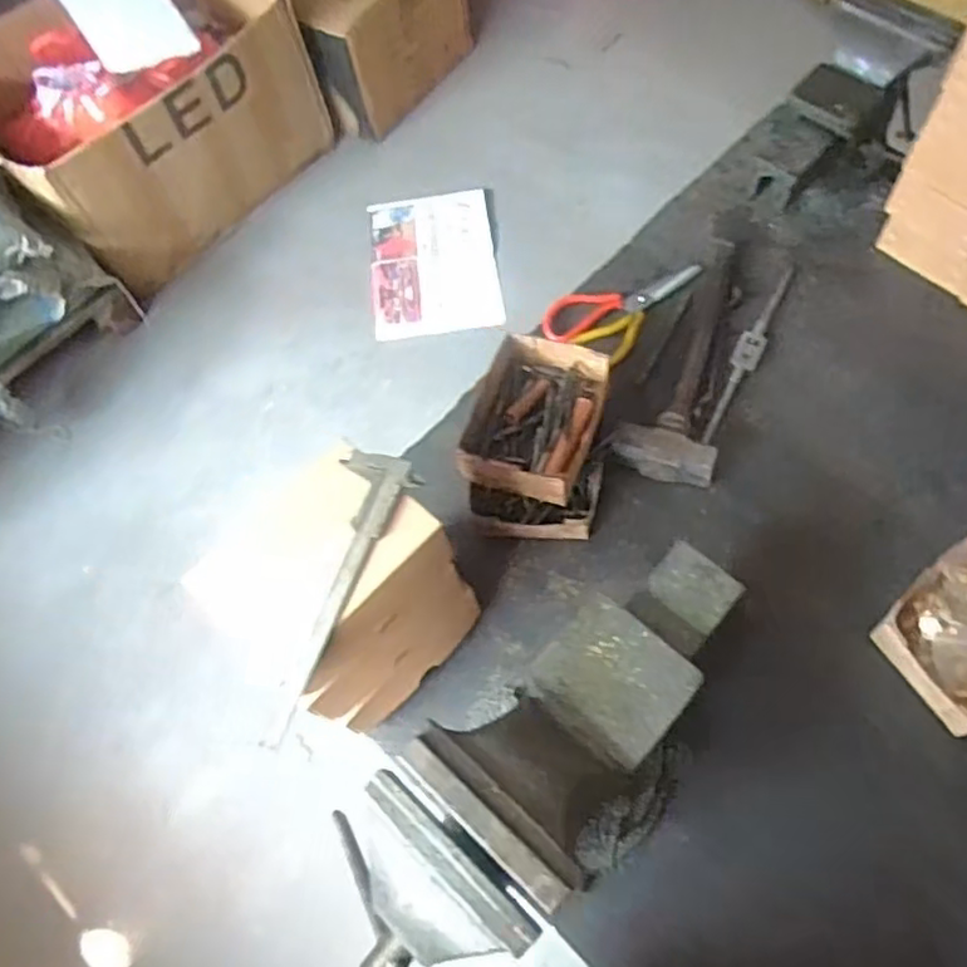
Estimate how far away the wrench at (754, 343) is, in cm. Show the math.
Edges: (789, 265), (706, 444)
Actual size parallel to the image plane ≈ 22.8 cm
Apparent size = sqrt((789 - 706)^2 + (444 - 265)^2) = 197 px
Focal length ≈ 780 px
Distance from the camera = focal length * actual size / apparent size = 780 * 22.8 / 197 = 90.3 cm
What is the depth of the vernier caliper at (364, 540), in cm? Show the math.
Edges: (410, 462), (262, 747)
Actual size parallel to the image plane ≈ 23.7 cm
Apparent size = sqrt((410 - 262)^2 + (747 - 462)^2) = 321 px
Distance from the camera = focal length * actual size / apparent size = 780 * 23.7 / 321 = 57.6 cm
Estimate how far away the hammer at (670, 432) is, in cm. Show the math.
Edges: (721, 240), (697, 487)
Actual size parallel to the image plane ≈ 28.1 cm
Apparent size = sqrt((721 - 697)^2 + (487 - 240)^2) = 248 px
Distance from the camera = focal length * actual size / apparent size = 780 * 28.1 / 248 = 88.4 cm
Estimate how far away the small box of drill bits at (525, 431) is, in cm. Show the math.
Edges: (558, 341), (513, 495)
Actual size parallel to the image plane ≈ 16.3 cm
Apparent size = sqrt((558 - 513)^2 + (495 - 341)^2) = 160 px
Distance from the camera = focal length * actual size / apparent size = 780 * 16.3 / 160 = 79.5 cm
